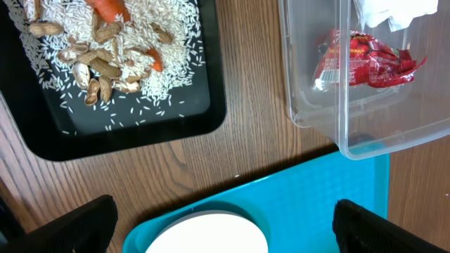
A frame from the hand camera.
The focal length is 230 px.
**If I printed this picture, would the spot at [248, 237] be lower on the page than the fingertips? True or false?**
True.

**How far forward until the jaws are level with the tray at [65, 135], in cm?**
14

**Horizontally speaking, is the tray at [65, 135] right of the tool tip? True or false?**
False.

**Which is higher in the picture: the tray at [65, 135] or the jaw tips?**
The tray at [65, 135].

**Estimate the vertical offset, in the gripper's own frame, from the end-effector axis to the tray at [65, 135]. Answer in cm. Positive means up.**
-4

